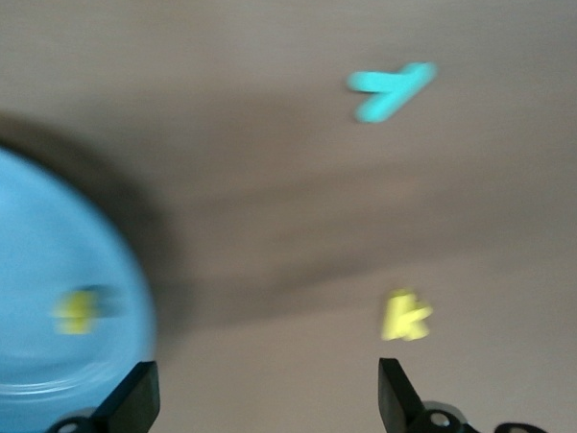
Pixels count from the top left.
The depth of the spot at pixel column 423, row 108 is 183 mm.
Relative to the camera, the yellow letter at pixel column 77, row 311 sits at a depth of 212 mm.
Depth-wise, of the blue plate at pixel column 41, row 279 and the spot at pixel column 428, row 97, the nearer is the spot at pixel column 428, row 97.
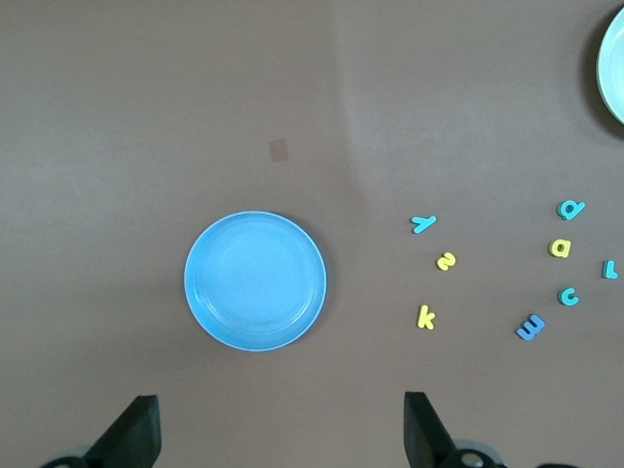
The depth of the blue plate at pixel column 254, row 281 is 592 mm.
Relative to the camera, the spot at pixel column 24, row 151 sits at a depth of 585 mm.
